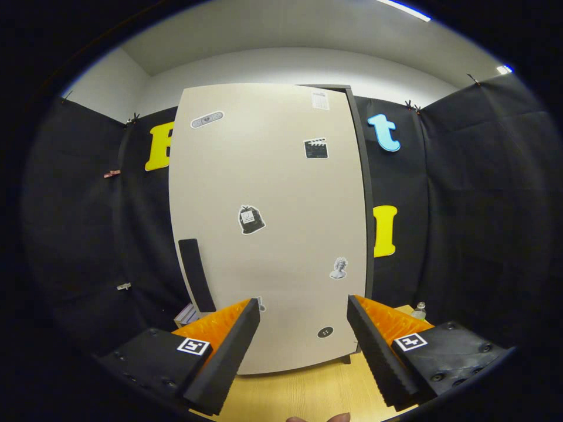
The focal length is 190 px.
Estimate depth: the spot at pixel (374, 326). Tell me briefly.
Answer: Somewhere near 83 mm.
What's the depth to the spot at pixel (454, 295)? Answer in a sentence.
Answer: The camera is 577 mm from the spot at pixel (454, 295).
So how far away from us is the spot at pixel (332, 296) in this picture? Tell me briefly.
Answer: Roughly 317 mm.
Tell me: the spot at pixel (374, 100) or the spot at pixel (312, 216), which is nearer the camera? Answer in a sentence.
Answer: It's the spot at pixel (312, 216).
So how far away from us is the spot at pixel (355, 200) in this picture? Tell me briefly.
Answer: Around 321 mm.
Length of the straight line joining the spot at pixel (312, 216) and the spot at pixel (355, 200)? Tell me briefly.
Answer: Roughly 88 mm.
